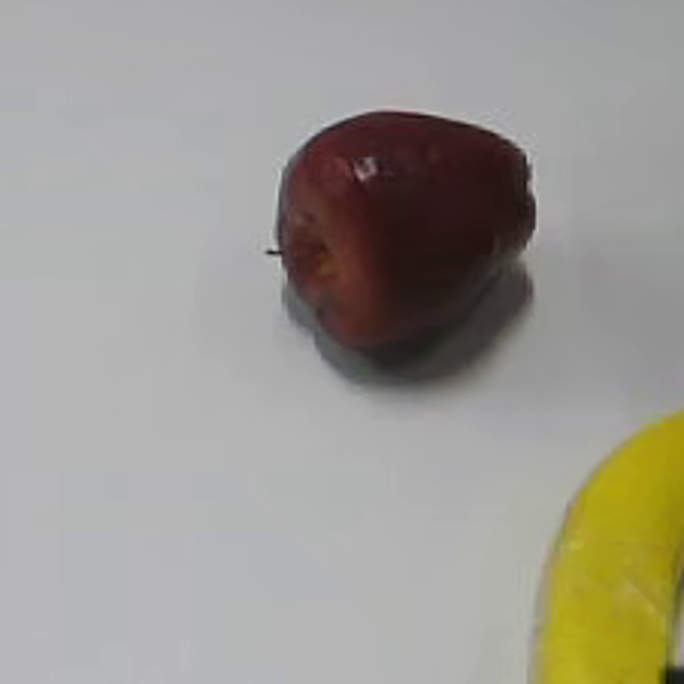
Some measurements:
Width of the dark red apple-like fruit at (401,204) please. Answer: 3.2 inches.
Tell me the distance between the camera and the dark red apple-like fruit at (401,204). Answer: 17.8 inches.
